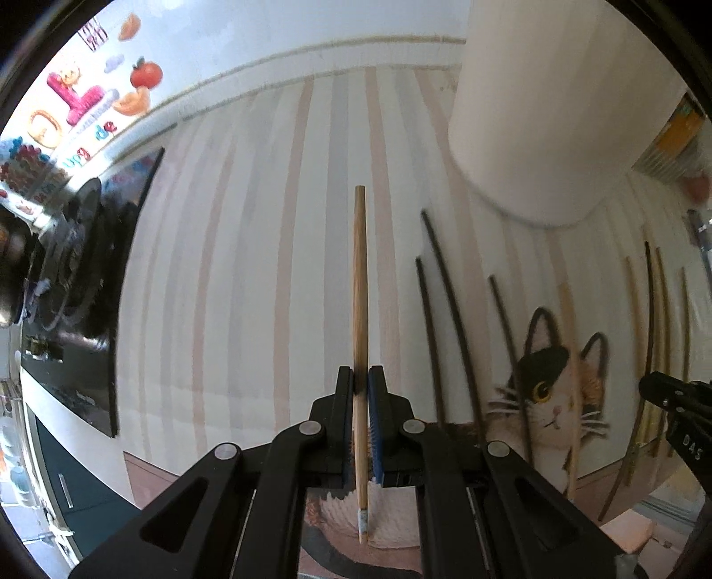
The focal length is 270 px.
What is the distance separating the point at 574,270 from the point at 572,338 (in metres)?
0.06

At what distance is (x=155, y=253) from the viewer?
23.0 centimetres

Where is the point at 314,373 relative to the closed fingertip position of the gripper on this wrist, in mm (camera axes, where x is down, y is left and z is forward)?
(15, 30, 53)

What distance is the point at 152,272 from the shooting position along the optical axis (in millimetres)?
225

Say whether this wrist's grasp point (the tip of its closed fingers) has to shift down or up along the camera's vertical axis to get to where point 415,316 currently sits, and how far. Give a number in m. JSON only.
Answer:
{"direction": "up", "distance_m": 0.025}

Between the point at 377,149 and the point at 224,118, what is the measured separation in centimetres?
22.7

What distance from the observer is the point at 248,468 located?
0.06 metres

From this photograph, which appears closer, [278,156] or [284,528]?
[284,528]

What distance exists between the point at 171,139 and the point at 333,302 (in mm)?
369

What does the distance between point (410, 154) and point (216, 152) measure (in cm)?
21.9

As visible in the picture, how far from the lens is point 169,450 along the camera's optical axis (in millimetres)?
182

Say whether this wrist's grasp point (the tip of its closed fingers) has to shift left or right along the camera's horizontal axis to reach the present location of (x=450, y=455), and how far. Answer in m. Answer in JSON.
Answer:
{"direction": "right", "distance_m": 0.025}

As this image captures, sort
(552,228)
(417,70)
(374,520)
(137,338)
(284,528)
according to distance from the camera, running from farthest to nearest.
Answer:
(417,70) > (137,338) > (552,228) > (374,520) > (284,528)

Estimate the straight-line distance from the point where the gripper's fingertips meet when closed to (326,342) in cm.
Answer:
6.1

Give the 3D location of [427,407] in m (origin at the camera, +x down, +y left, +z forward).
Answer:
(0.071, -0.047, 0.169)

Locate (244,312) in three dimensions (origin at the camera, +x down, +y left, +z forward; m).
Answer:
(0.008, 0.089, 0.200)

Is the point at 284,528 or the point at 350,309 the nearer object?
the point at 284,528

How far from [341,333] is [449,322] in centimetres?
7.5

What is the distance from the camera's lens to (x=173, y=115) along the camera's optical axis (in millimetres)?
272

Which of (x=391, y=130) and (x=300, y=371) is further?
(x=391, y=130)

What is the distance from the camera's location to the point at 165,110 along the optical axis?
0.854 feet

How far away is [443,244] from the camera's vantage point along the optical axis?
19.2cm

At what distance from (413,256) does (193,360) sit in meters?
0.20

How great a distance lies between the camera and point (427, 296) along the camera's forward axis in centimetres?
18.6

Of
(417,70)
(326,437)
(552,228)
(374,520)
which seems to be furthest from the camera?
(417,70)

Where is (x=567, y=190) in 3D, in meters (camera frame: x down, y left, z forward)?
(-0.070, -0.131, 0.123)

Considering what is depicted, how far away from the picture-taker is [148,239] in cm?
23.8
